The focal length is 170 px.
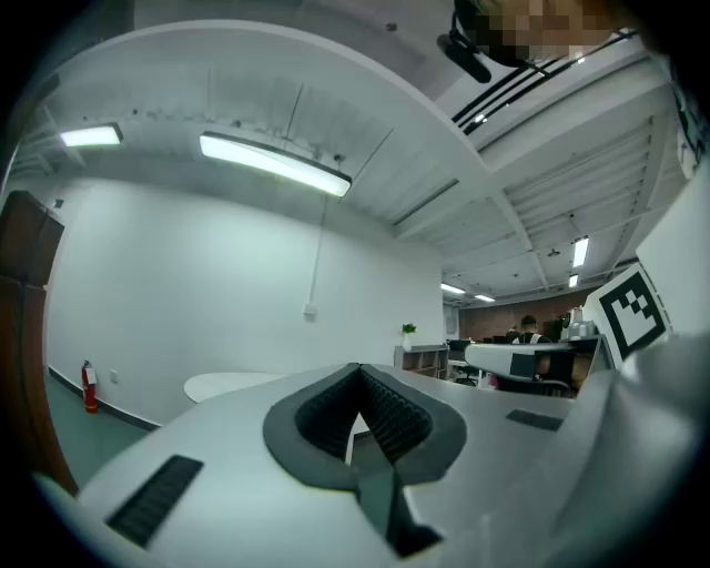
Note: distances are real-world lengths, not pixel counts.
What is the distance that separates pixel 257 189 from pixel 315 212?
0.617 meters

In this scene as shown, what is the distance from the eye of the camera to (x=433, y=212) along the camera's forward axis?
1.585 meters

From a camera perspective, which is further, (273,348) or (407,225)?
(407,225)

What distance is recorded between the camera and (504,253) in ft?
7.691

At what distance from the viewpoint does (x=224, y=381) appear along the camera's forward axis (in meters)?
0.799

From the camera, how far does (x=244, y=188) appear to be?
1.279 metres

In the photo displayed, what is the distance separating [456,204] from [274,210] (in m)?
1.705

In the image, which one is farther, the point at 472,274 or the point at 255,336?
the point at 472,274

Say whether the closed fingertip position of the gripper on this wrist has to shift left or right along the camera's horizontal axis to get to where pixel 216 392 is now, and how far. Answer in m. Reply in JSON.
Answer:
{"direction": "left", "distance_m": 0.755}

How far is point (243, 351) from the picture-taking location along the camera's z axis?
108.0cm

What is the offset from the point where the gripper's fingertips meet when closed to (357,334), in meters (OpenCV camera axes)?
(0.002, 0.454, 1.464)

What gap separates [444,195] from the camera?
145.9cm

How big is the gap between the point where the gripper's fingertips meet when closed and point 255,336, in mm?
1359

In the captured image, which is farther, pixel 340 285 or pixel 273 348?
pixel 340 285

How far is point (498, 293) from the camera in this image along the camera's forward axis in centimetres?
452.1

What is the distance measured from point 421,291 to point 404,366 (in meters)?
0.981

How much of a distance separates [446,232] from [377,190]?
1.214 meters

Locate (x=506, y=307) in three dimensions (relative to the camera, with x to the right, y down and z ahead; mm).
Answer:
(5034, 859, 4472)

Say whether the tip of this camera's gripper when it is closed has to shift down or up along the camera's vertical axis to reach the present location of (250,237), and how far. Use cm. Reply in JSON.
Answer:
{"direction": "up", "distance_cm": 43.2}

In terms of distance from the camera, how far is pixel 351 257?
5.583 ft

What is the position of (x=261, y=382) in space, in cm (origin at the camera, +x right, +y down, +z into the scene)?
(-64.7, 67.8, 94.2)

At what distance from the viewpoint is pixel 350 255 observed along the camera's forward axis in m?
1.700

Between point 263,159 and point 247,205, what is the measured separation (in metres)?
0.558

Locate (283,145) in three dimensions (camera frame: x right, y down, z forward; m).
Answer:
(-0.597, -1.117, 1.072)

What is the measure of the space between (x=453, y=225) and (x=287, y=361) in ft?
7.939

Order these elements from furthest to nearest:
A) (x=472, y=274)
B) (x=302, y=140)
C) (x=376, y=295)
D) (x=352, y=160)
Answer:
(x=472, y=274)
(x=376, y=295)
(x=352, y=160)
(x=302, y=140)

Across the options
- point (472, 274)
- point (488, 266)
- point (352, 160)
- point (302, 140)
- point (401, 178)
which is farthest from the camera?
point (472, 274)
